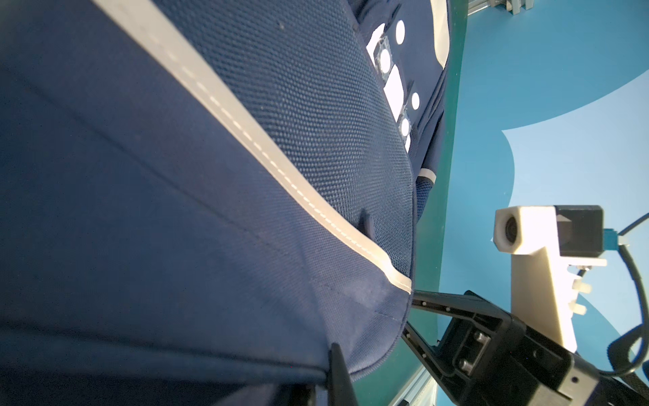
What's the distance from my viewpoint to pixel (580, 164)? about 368mm
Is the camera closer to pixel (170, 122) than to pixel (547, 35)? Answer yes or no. yes
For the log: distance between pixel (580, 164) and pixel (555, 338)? about 383mm
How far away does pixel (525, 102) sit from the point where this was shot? about 411mm
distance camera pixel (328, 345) about 102mm
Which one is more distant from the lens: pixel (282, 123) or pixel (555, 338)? pixel (555, 338)
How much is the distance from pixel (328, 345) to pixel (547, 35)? about 597mm
